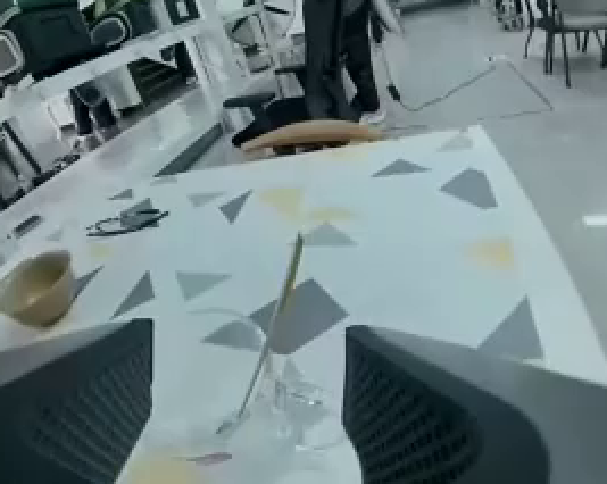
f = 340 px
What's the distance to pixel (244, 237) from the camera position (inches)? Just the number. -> 16.1
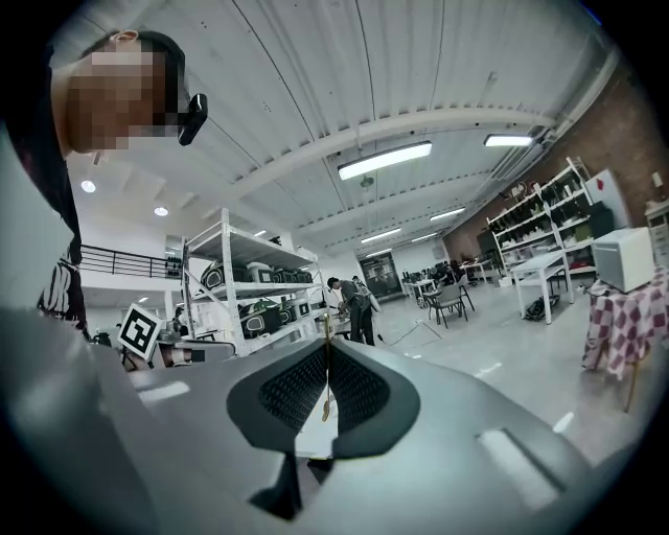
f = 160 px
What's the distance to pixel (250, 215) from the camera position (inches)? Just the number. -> 87.8
